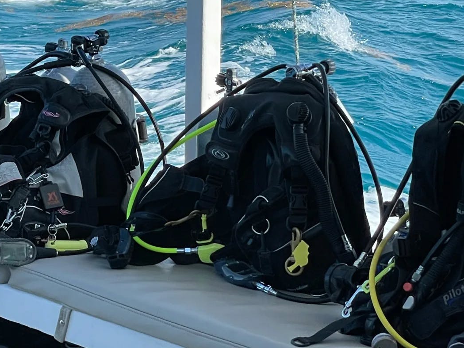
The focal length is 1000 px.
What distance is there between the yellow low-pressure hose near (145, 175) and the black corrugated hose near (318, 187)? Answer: 0.58 metres
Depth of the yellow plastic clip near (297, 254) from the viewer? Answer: 2.42 metres
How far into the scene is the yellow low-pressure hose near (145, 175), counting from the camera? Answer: 2.73 metres
